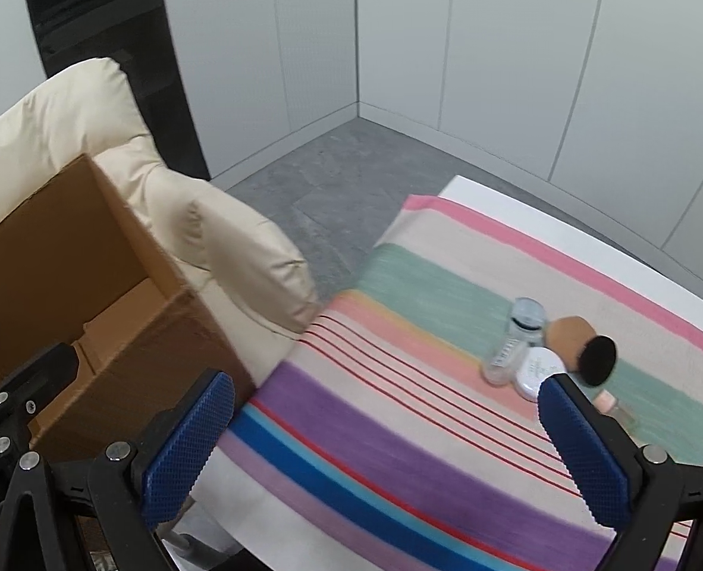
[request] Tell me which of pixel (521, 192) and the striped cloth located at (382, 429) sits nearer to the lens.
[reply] the striped cloth located at (382, 429)
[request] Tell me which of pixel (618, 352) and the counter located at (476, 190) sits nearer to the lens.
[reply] pixel (618, 352)
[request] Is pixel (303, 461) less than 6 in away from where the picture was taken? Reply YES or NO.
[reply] NO
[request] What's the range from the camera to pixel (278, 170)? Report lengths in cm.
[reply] 133.7 cm
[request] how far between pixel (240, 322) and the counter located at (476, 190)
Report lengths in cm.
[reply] 37.7 cm
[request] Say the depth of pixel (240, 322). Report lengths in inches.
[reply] 17.6 in
